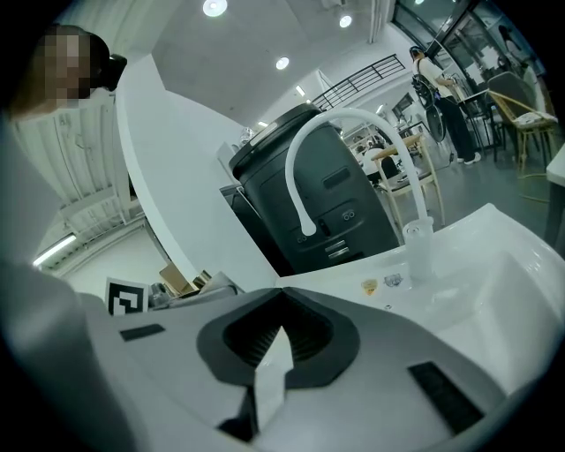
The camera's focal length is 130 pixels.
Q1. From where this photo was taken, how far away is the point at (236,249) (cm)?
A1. Approximately 42.9 centimetres.

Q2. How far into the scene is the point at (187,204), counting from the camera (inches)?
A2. Approximately 13.9 inches.

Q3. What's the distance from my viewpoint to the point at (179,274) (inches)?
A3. Approximately 39.9 inches.

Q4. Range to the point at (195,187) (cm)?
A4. Approximately 39.1 centimetres.

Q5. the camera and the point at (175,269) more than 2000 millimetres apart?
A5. No.

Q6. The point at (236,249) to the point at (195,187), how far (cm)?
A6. Approximately 25.0 centimetres.

